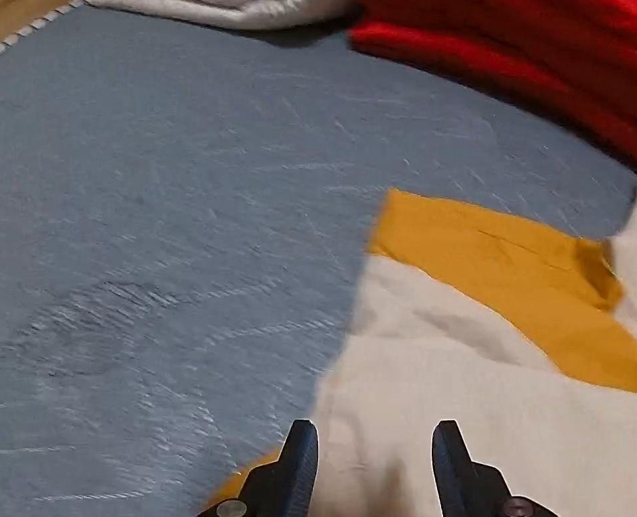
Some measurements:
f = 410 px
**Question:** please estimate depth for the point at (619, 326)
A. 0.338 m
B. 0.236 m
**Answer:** B

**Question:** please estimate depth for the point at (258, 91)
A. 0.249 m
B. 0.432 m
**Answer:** B

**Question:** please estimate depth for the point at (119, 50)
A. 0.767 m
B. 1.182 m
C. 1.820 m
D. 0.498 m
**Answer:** D

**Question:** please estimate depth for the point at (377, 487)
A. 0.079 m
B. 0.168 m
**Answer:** B

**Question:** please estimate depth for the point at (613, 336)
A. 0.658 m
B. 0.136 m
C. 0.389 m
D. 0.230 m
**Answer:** D

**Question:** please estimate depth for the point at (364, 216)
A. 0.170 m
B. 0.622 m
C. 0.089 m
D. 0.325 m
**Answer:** D

